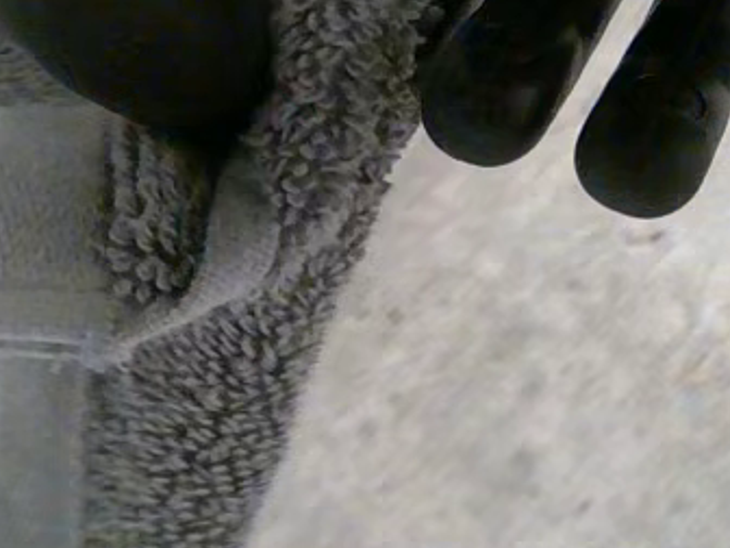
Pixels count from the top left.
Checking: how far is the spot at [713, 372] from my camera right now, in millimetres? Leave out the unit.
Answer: 545
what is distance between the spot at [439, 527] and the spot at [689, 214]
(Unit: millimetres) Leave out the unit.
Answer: 263
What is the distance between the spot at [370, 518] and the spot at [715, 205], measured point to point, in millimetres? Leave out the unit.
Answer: 308
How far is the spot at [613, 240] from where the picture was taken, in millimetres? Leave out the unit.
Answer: 573
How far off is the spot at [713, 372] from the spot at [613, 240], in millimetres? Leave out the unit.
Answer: 105
